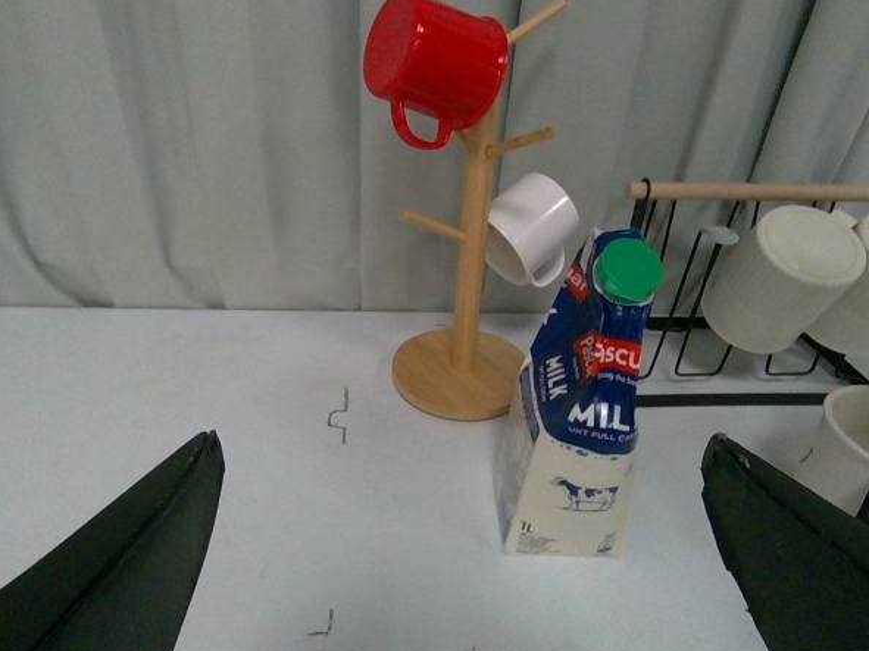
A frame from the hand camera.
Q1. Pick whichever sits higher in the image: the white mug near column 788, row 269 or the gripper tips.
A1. the white mug near column 788, row 269

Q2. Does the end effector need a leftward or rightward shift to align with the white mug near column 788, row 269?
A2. right

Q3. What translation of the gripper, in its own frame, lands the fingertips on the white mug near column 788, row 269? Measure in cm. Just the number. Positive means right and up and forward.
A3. 26.3, -10.6, 28.8

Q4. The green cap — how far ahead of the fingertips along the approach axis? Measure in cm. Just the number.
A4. 16.7

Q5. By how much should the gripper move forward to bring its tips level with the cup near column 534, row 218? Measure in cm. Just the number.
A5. 35.2

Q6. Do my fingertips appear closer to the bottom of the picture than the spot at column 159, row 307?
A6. yes

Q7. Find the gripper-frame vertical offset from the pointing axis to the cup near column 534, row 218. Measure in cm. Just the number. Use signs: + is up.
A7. -9.3

